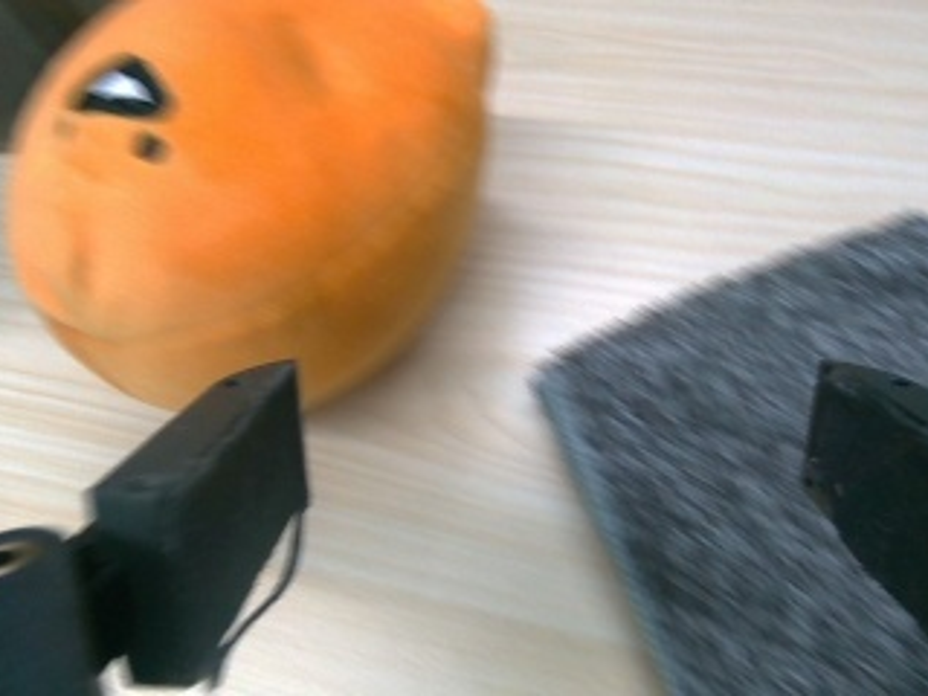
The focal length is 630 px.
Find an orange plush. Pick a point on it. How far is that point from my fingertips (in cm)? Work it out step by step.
Where the fingertips would meet: pixel (550, 396), depth ≈ 11.2 cm
Orange plush: pixel (247, 189), depth ≈ 13.7 cm
Ahead = object depth - fingertip depth = 13.7 - 11.2 = 2.5 cm
Right of the fingertips ≈ -6.4 cm
Down from the fingertips ≈ -4.3 cm
Total distance = √(ahead² + right² + down²) = √(2.5² + (-6.4)² + (-4.3)²) = 8.1 cm
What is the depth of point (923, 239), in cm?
18.9
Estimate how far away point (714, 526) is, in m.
0.162
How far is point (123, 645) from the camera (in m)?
0.064
